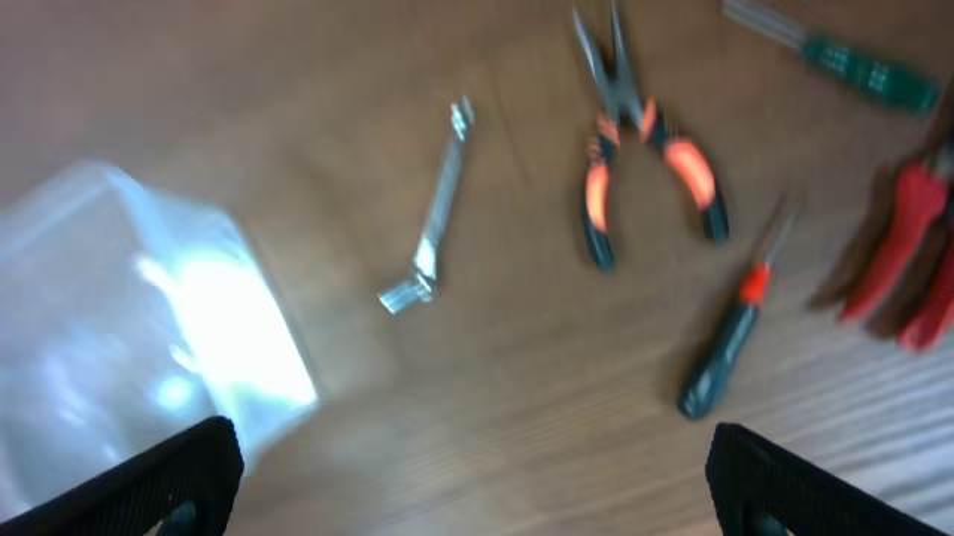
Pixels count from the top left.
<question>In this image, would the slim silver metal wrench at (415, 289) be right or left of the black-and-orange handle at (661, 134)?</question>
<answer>left</answer>
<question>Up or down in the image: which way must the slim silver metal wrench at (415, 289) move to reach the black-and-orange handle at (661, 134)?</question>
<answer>up</answer>
